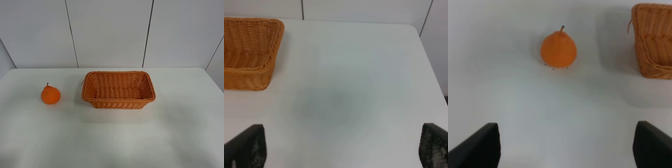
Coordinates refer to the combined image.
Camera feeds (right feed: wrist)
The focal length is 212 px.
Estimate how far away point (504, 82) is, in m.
0.484
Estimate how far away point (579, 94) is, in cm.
48.0
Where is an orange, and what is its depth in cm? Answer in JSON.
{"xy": [558, 50], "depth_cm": 45.0}
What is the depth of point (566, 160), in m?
0.418
